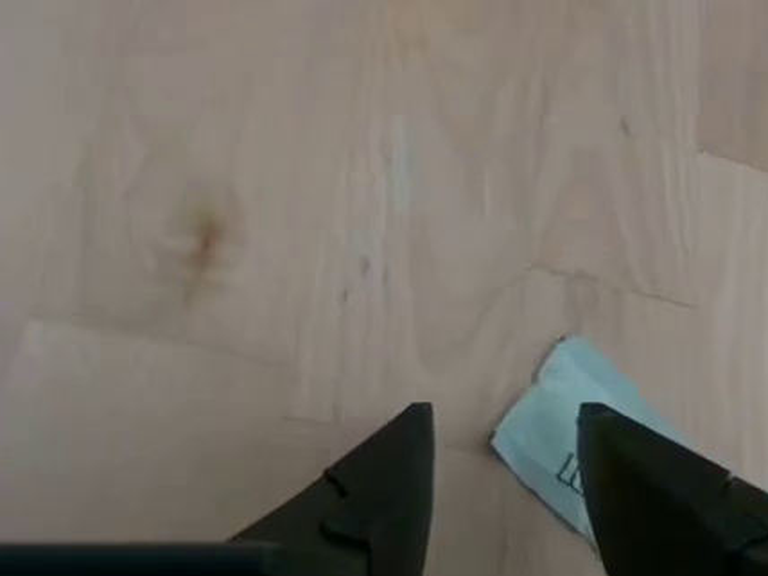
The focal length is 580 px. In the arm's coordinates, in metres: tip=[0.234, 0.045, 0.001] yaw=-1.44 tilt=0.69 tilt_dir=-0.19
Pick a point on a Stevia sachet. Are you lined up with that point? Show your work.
Stevia sachet: pixel (562, 447)
Spot straight below the gripper: (484, 431)
Offset right in the picture ≈ 0.018 m
Offset up in the picture ≈ -0.002 m
Picture right, in the arm's axes = (cos(yaw), sin(yaw)) = (cos(-1.44), sin(-1.44)) = (0.130, -0.991)
Picture up, in the arm's axes = (-sin(yaw), cos(yaw)) = (0.991, 0.130)
Move = offset right × picture right + offset up × picture up = 0.018 × (0.130, -0.991) + (-0.002) × (0.991, 0.130) = (0.000, -0.018) m
Target = tip + move = (0.234, 0.045) + (0.000, -0.018) = (0.234, 0.027) m
Length of the move = √(0.000² + (-0.018)²) = 0.018 m
Lined up (within 0.02 m)? 0.018 < 0.02, so yes
